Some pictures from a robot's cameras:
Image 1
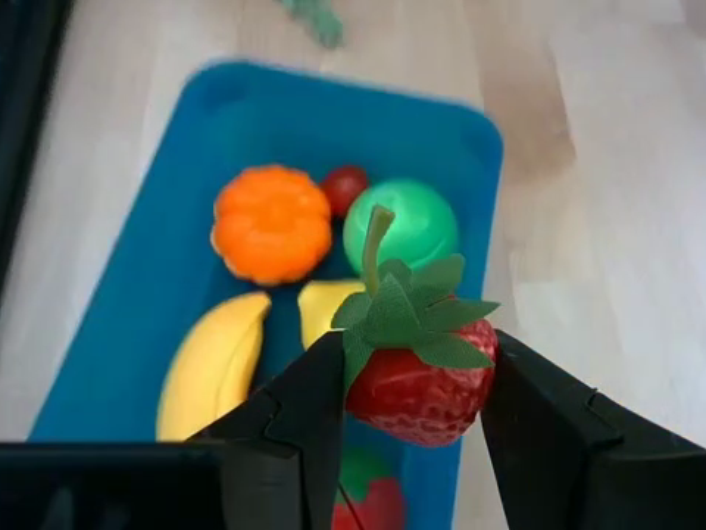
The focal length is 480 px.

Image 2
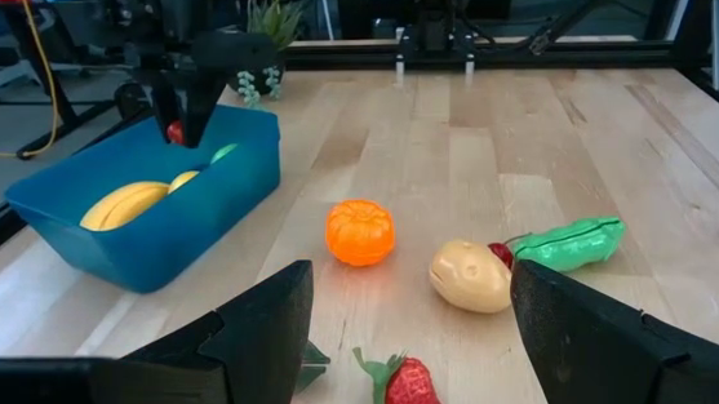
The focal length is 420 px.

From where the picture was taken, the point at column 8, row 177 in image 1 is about 23cm away.
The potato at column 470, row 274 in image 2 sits 25cm from the camera.
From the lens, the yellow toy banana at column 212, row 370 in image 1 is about 18cm away.
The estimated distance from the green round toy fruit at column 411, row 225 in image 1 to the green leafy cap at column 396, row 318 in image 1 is 10cm.
